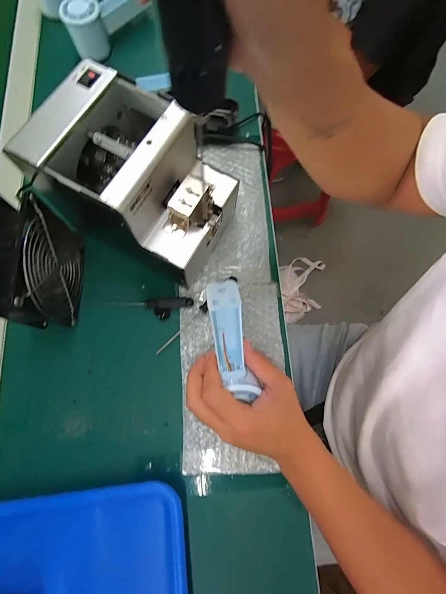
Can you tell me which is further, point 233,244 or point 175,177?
point 233,244

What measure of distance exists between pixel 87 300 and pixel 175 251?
142 millimetres

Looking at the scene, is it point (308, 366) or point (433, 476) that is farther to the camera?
point (308, 366)

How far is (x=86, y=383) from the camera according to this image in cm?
34.2

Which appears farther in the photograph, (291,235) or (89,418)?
(291,235)

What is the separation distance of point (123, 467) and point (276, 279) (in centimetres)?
28.1

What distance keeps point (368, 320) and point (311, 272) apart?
29.2 cm

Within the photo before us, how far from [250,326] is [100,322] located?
18.7 centimetres

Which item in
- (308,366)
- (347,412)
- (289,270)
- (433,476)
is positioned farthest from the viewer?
(289,270)

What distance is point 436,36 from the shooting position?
576 mm

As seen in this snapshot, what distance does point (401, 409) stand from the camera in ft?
1.00

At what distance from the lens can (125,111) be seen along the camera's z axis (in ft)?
1.01

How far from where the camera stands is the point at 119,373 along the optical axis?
34.9cm

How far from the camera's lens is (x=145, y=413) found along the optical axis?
13.28 inches

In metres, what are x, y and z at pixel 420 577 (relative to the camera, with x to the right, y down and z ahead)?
(0.172, 0.245, 0.252)

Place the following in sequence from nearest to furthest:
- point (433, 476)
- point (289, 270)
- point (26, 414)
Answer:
point (433, 476), point (26, 414), point (289, 270)

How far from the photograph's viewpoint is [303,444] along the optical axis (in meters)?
0.28

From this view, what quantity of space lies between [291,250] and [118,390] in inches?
37.79

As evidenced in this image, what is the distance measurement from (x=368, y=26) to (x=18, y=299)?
0.73 meters

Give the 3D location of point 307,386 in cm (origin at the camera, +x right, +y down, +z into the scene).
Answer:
(14.7, 15.6, 50.7)

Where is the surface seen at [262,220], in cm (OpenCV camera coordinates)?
(5.3, -10.3, 39.2)

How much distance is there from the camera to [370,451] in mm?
347

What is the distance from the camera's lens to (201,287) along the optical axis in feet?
1.24
